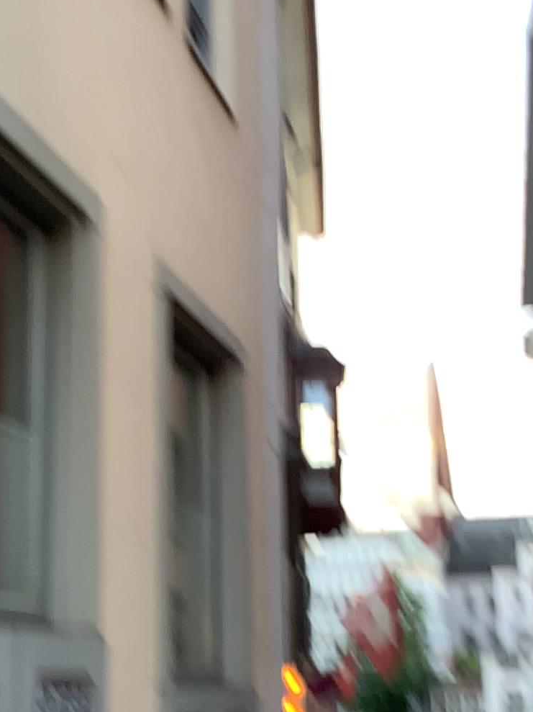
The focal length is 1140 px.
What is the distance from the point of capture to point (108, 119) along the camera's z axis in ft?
15.4

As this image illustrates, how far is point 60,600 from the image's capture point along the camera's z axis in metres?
3.95

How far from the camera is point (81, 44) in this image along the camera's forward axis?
4.52m

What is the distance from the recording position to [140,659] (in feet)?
14.7

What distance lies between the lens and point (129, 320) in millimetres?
4685

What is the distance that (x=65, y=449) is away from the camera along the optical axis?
4.10 metres
